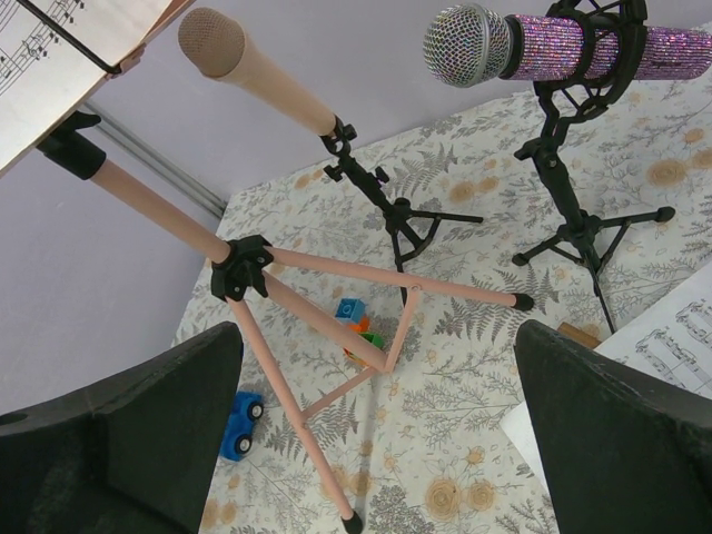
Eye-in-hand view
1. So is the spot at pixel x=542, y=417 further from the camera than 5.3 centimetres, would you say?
yes
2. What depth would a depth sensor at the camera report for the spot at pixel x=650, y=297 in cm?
46.5
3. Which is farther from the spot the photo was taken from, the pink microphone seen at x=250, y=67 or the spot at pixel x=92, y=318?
spot at pixel x=92, y=318
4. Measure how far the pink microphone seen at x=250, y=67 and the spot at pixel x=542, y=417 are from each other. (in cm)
35.9
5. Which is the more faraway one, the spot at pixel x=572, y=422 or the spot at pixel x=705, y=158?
spot at pixel x=705, y=158
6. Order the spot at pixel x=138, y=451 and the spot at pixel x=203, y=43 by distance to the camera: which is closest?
spot at pixel x=138, y=451
